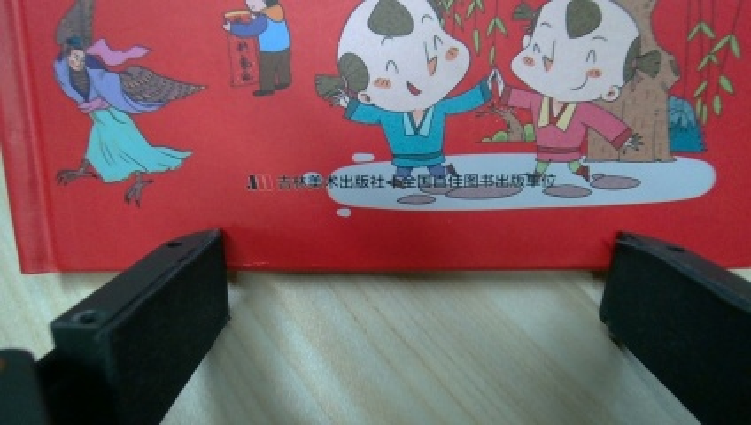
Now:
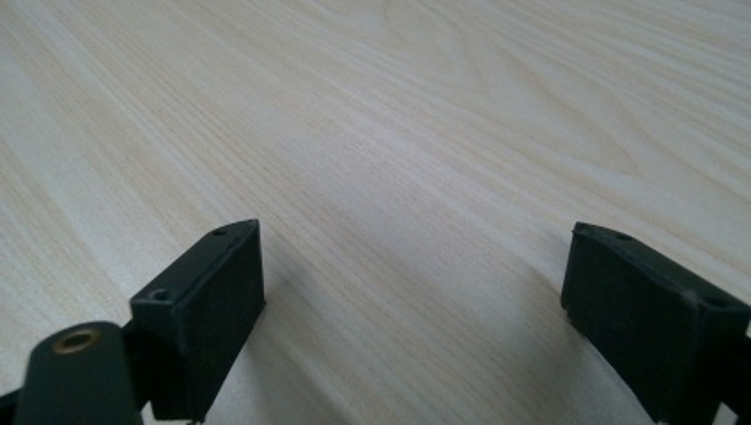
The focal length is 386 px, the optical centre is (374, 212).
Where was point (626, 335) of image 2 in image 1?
on the gripper
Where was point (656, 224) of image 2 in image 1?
out of view
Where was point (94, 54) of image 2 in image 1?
out of view
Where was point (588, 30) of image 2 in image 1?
out of view
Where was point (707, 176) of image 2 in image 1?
out of view
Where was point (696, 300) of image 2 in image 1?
on the gripper
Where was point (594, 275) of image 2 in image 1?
on the gripper
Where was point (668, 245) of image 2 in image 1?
out of view
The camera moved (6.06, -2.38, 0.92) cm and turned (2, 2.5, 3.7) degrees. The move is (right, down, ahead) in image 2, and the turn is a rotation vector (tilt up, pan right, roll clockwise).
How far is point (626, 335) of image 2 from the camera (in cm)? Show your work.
Match in image 1: it moves with the camera, so can't triangulate
Estimated depth ≈ 7.0 cm
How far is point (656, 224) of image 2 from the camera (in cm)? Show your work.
Match in image 1: out of view, so can't triangulate
Estimated depth ≈ 11.3 cm
